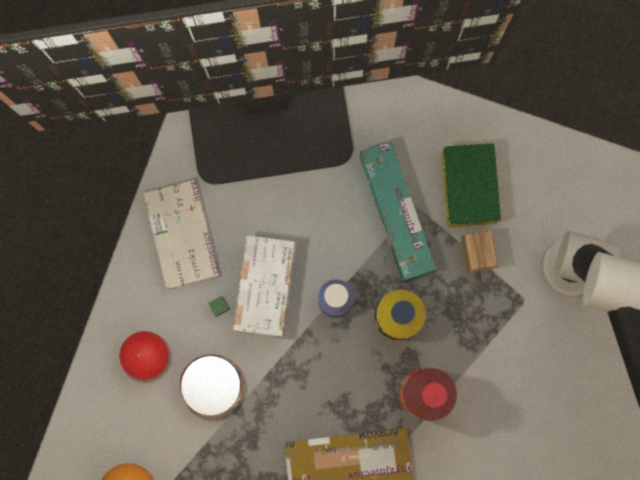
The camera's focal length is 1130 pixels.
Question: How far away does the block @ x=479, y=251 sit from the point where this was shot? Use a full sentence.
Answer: From where the picture was taken, the block @ x=479, y=251 is about 1.52 meters away.

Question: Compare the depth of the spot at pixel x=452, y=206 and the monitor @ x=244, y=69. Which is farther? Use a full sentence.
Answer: From the camera's viewpoint, the farther of the spot at pixel x=452, y=206 and the monitor @ x=244, y=69 is the spot at pixel x=452, y=206.

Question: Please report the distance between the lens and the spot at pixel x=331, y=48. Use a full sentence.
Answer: The distance from the camera to the spot at pixel x=331, y=48 is 1.29 meters.

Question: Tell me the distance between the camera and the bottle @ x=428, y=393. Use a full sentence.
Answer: The photo places the bottle @ x=428, y=393 at a depth of 1.37 meters.

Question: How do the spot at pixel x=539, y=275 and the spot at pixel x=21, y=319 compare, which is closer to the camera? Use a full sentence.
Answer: Comparing how far the spot at pixel x=539, y=275 and the spot at pixel x=21, y=319 are from the camera, the nearer is the spot at pixel x=539, y=275.

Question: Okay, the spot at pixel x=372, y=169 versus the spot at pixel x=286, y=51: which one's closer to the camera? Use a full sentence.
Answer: Comparing the spot at pixel x=372, y=169 and the spot at pixel x=286, y=51, the smaller distance from the camera belongs to the spot at pixel x=286, y=51.

